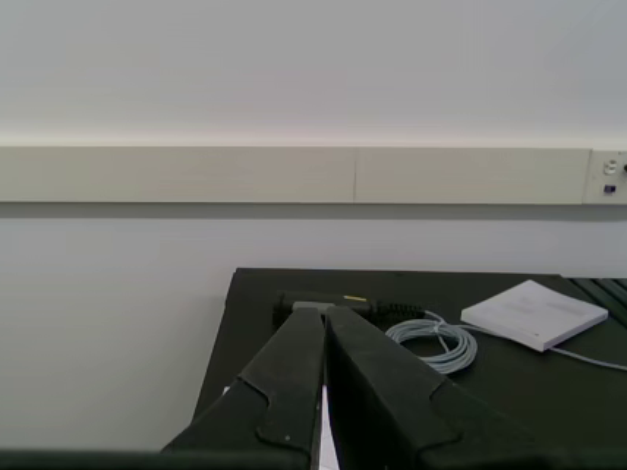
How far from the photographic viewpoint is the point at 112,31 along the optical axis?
94.1 centimetres

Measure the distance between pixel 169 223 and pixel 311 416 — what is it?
103.4 cm

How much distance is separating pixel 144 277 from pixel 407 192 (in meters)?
0.525

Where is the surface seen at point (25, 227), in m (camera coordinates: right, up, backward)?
(-0.542, 0.014, -1.035)

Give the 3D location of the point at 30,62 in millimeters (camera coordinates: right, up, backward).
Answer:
(-487, 298, -942)

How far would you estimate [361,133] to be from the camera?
1.046m

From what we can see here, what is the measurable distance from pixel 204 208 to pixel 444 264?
47.9cm

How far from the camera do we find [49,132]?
0.983 m

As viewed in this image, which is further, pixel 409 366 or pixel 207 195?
pixel 207 195

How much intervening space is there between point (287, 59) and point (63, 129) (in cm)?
41.6

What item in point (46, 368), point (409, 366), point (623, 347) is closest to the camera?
point (409, 366)

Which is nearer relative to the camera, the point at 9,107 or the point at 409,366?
the point at 409,366

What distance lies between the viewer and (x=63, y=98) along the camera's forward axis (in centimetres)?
96.7

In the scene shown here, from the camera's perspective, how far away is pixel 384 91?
1025mm

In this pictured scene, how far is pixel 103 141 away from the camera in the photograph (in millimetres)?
997

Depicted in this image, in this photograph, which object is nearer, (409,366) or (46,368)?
(409,366)

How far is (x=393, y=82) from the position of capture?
40.21 inches

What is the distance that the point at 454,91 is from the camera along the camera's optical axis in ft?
3.385

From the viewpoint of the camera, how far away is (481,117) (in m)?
1.047

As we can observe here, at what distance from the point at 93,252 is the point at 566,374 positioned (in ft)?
2.707

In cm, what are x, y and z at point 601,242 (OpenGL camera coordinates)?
(55.6, -1.4, -115.1)

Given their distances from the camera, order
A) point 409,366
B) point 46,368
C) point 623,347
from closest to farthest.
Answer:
1. point 409,366
2. point 623,347
3. point 46,368

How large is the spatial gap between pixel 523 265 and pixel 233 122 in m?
0.630
